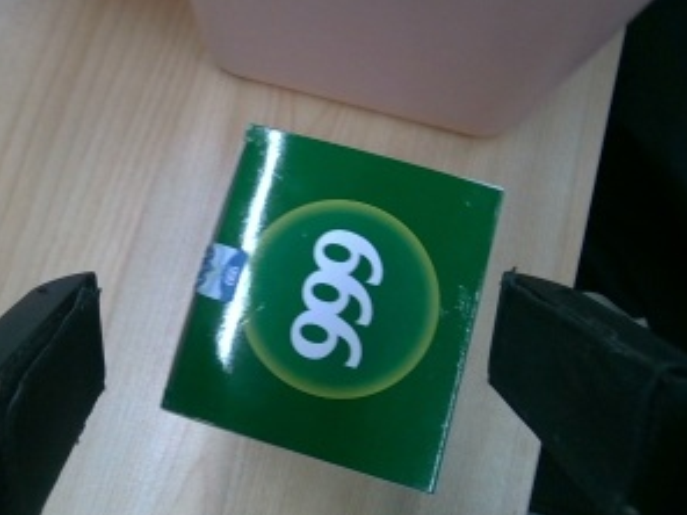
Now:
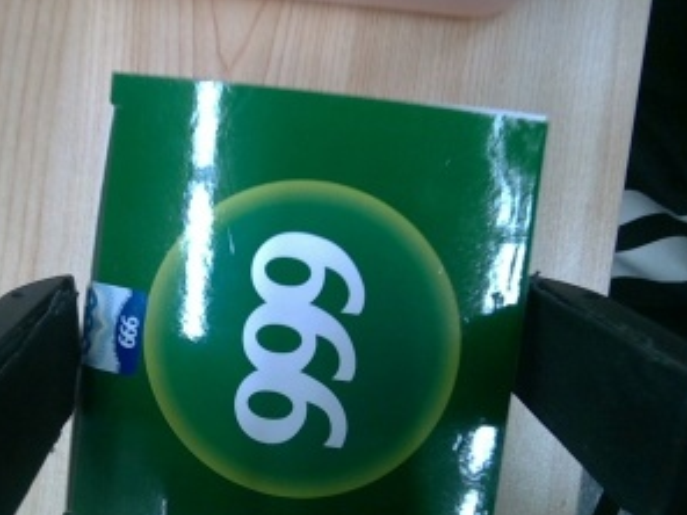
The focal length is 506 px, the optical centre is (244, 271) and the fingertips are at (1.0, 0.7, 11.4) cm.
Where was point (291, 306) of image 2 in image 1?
[336, 274]
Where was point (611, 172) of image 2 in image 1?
[567, 258]
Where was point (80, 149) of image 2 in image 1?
[178, 182]
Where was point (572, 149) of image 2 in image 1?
[540, 237]
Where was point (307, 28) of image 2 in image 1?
[357, 125]
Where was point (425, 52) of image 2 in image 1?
[439, 154]
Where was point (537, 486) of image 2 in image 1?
[493, 495]
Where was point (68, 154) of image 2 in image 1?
[169, 184]
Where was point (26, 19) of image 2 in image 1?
[159, 88]
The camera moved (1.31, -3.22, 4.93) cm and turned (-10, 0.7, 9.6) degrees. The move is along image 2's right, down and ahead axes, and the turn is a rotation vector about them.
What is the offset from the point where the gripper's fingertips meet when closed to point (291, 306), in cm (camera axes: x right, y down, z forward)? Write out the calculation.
Same point in image 1: (336, 274)
Lens distortion: small
Corrected for the turn = (336, 274) rotated by (10, -0.7, -9.6) degrees = (323, 170)
Shift in y = 170 - 306 = -136 px
Pixels from centre = 170 - 271 = -101 px
Depth = (focal length * move down - pixels from centre * move ahead) / shift = (506 * (-3.22) - (-101) * 4.93) / (-136) = (-1629.32 - (-497.93)) / (-136) = -1131.39 / (-136) = 8.3 cm
Right of the camera = (x - centre x) * depth / focal length = (291 - 244) * 8.3 / 506 = 0.8 cm
Down from the camera = (y - centre y) * depth / focal length = (306 - 271) * 8.3 / 506 = 0.6 cm
Offset = (right, down, depth) - fingertips = (0.8, 0.6, 8.3) - (1.0, 0.7, 11.4) = (-0.2, -0.1, -3.1) cm
Would closing now pinch that exact spot? maybe
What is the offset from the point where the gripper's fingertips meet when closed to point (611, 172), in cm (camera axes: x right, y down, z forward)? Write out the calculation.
Same point in image 1: (567, 258)
Lens distortion: small
Corrected for the turn = (567, 258) rotated by (10, -0.7, -9.6) degrees = (553, 114)
Shift in x = 553 - 611 = -58 px
Pixels from centre = 553 - 244 = 309 px
Depth = (focal length * move right - pixels from centre * move ahead) / shift = (506 * 1.31 - 309 * 4.93) / (-58) = (662.86 - 1523.37) / (-58) = -860.51 / (-58) = 14.8 cm
Right of the camera ≈ 10.9 cm
Down from the camera ≈ -2.9 cm
Offset = (right, down, depth) - fingertips = (10.9, -2.9, 14.8) - (1.0, 0.7, 11.4) = (9.9, -3.6, 3.4) cm
Would closing now pinch that exact spot? no
